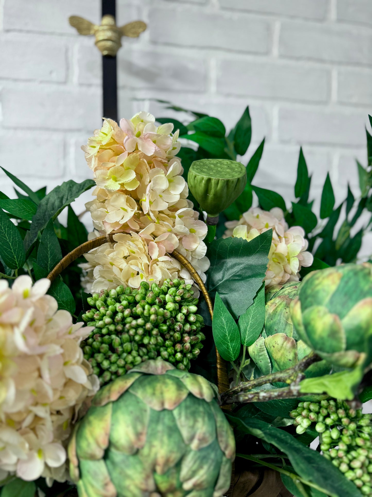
The distance from the camera to the artichoke leaf scale at 129,424 is 32.9 centimeters.
To fit around the green lotus seed pod, the fingers should spread 4.0 centimeters.
The woven basket handle is at a depth of 42.7 centimeters.
From the camera's viewpoint, the farther of the green lotus seed pod and the gold bee ornament is the gold bee ornament.
